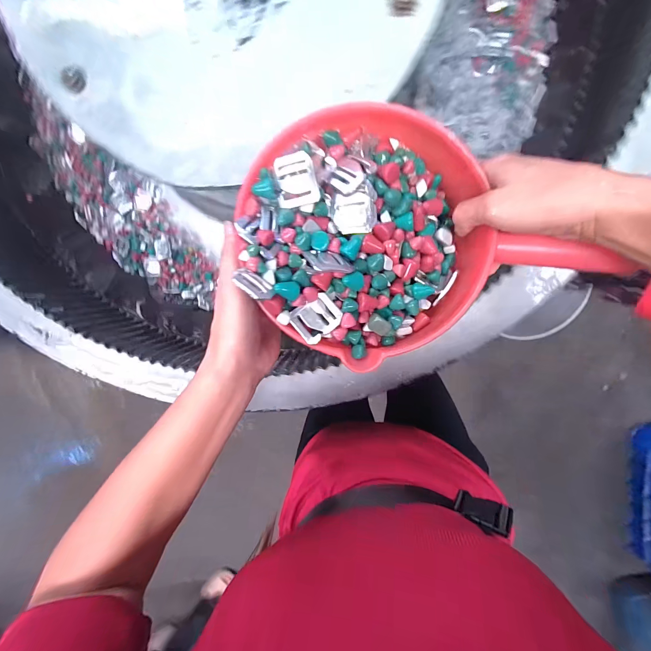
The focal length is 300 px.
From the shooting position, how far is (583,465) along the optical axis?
134.8cm

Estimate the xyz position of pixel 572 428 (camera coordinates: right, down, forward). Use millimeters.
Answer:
(1087, 452, 1323)

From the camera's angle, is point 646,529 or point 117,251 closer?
point 117,251

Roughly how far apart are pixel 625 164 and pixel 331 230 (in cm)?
31.8

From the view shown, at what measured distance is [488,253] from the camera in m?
0.228

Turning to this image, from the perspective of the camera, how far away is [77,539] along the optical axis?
21.2 centimetres

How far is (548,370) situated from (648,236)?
4.501ft

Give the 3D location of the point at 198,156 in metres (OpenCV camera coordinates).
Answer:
(-0.137, -0.182, 0.323)

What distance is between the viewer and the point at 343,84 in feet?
0.972

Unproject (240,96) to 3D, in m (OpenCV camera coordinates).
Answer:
(-0.088, -0.237, 0.311)

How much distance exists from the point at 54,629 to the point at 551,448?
5.693 ft

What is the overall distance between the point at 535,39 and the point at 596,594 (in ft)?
6.765

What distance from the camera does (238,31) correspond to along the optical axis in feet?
0.976

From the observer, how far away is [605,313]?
43.58 inches

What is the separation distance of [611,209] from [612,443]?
5.409ft

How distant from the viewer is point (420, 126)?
215mm

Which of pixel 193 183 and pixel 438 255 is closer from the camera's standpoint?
pixel 438 255

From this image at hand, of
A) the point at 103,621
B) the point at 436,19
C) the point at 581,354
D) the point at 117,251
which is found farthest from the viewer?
the point at 581,354

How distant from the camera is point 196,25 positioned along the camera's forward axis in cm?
30.1

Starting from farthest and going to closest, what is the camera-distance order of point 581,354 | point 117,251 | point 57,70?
point 581,354 > point 117,251 > point 57,70

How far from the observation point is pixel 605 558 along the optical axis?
133.9 cm

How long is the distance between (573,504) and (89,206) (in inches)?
80.87

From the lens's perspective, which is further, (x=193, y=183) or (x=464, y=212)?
(x=193, y=183)
